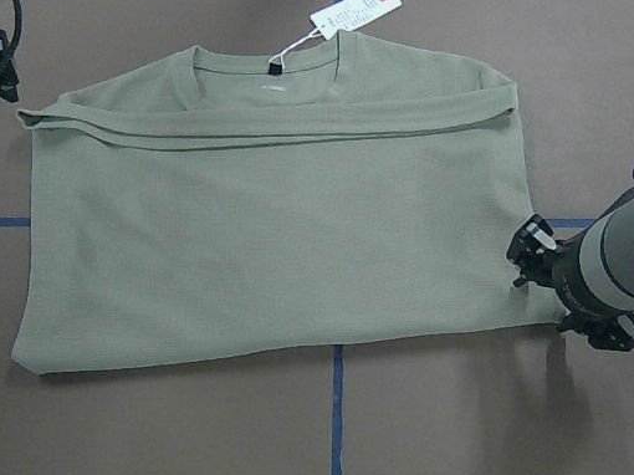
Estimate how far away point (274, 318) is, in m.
0.834
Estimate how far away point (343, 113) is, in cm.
93.2
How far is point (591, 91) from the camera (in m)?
0.961
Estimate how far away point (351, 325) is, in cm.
83.2
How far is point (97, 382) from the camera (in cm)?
83.2
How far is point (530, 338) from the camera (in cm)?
85.8
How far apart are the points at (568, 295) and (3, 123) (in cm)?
63.1
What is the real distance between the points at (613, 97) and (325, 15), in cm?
33.5
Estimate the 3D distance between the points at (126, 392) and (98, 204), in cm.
20.0
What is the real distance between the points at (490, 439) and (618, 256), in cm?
27.8
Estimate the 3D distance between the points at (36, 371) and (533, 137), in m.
0.564
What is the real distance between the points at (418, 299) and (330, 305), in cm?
8.6
